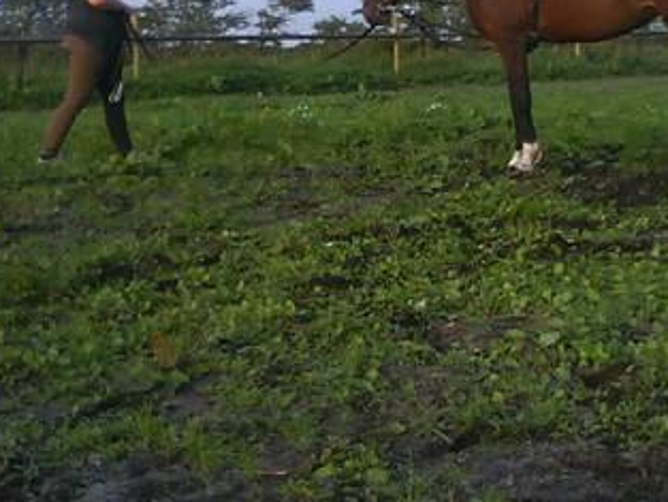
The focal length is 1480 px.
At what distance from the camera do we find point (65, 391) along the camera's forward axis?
5.08 m

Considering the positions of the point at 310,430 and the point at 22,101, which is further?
the point at 22,101

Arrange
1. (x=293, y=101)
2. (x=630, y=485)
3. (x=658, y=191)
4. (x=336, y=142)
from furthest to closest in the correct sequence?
(x=293, y=101)
(x=336, y=142)
(x=658, y=191)
(x=630, y=485)

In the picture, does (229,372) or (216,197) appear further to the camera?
(216,197)

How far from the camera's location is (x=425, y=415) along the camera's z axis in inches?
181

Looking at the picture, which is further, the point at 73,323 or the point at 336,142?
the point at 336,142

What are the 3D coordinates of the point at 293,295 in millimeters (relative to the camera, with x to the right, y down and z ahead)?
(-166, 184, 6182)

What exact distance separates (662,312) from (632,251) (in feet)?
4.13

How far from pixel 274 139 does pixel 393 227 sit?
3.17 meters

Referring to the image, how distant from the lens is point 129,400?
16.4ft

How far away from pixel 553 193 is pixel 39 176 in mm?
3351

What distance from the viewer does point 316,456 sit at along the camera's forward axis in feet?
14.2

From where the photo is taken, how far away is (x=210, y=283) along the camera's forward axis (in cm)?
649

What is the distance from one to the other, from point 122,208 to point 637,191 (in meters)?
2.87

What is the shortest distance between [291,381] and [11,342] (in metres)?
1.28

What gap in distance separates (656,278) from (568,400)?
1557mm

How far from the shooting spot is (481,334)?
17.9 feet

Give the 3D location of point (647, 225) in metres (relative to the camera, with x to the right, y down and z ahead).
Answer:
(1.52, -0.12, 7.16)

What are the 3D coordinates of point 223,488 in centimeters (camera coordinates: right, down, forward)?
(-30, 65, 417)

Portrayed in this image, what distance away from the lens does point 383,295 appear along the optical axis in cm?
608

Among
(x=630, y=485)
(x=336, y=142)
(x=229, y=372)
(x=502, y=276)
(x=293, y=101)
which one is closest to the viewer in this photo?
(x=630, y=485)

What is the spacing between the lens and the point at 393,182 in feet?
29.1

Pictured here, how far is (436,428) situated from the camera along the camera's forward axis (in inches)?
176
